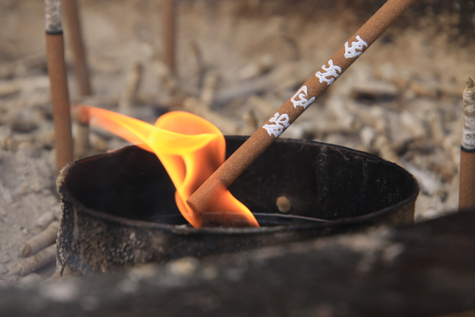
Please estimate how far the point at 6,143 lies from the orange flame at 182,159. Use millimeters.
107 millimeters

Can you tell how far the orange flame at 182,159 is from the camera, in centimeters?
18.7 centimeters

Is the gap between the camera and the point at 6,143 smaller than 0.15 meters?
no

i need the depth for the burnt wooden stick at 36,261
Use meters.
0.212 meters

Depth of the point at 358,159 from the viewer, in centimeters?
18.0 centimeters

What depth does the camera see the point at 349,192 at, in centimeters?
18.7 centimeters

